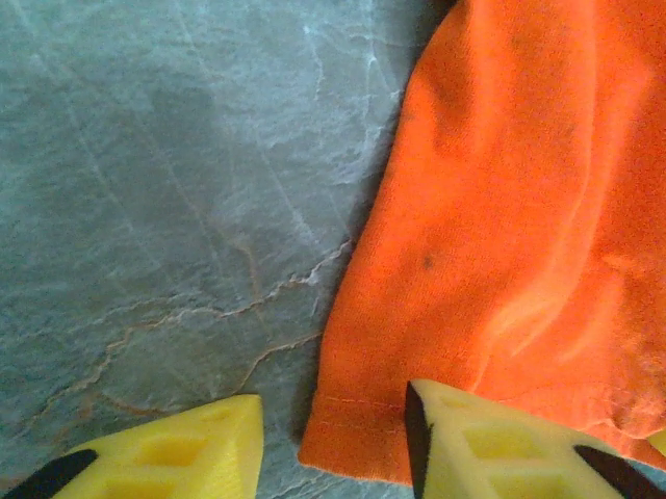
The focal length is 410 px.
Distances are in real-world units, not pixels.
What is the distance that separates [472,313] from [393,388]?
0.025m

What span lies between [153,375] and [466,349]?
0.222 ft

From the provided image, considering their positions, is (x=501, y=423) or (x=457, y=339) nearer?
(x=501, y=423)

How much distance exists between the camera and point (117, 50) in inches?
2.54

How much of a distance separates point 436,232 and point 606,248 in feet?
0.210

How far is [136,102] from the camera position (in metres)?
0.067

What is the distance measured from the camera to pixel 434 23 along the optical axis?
0.087 meters

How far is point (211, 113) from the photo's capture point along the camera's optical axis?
0.073 m

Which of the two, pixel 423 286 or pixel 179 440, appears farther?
pixel 423 286

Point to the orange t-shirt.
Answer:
(500, 229)

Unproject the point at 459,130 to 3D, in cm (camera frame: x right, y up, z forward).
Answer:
(2.9, 2.6, 8.9)

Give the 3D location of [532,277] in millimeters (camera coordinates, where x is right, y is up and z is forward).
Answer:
(47, -6, 95)

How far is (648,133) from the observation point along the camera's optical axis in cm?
11.0

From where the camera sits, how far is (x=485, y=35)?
0.085 meters

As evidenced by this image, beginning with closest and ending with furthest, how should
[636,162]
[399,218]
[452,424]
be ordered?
[452,424]
[399,218]
[636,162]

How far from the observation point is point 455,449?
2.47 inches

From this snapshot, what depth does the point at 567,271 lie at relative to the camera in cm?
10.9
